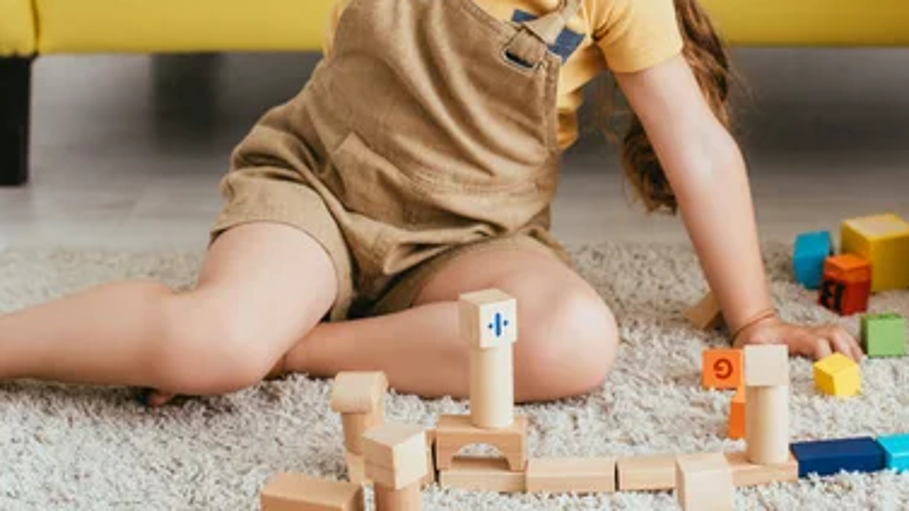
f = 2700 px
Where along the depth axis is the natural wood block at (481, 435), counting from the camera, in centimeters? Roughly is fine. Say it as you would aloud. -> One hundred ninety-three centimetres.
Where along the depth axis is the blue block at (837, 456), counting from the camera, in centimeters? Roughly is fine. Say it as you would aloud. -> One hundred ninety-eight centimetres.
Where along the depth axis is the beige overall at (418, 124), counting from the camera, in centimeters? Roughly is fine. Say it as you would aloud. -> Two hundred seventeen centimetres.
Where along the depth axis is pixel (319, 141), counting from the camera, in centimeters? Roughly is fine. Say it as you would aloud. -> Two hundred twenty centimetres.
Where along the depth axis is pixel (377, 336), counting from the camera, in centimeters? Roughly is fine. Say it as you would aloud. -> Two hundred thirteen centimetres.
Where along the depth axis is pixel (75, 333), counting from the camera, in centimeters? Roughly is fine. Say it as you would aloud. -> Two hundred six centimetres.
